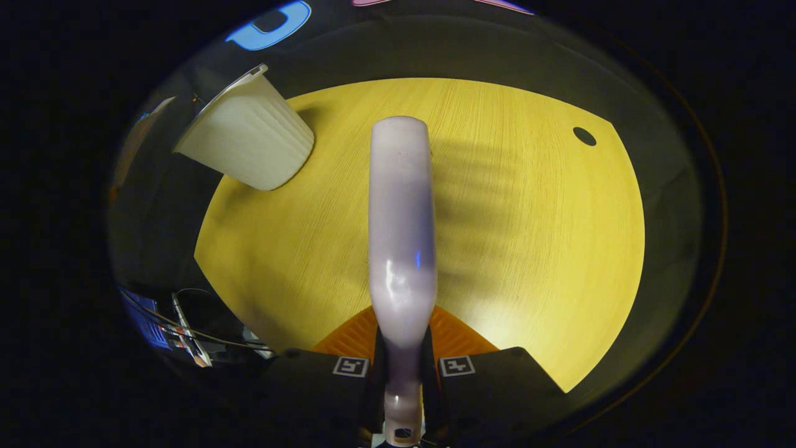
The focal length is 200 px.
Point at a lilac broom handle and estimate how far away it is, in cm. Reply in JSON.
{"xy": [401, 230], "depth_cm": 9.4}
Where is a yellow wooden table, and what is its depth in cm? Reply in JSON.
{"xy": [528, 249], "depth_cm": 14.0}
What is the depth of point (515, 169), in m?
0.159
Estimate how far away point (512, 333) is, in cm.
12.7
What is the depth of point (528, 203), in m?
0.148
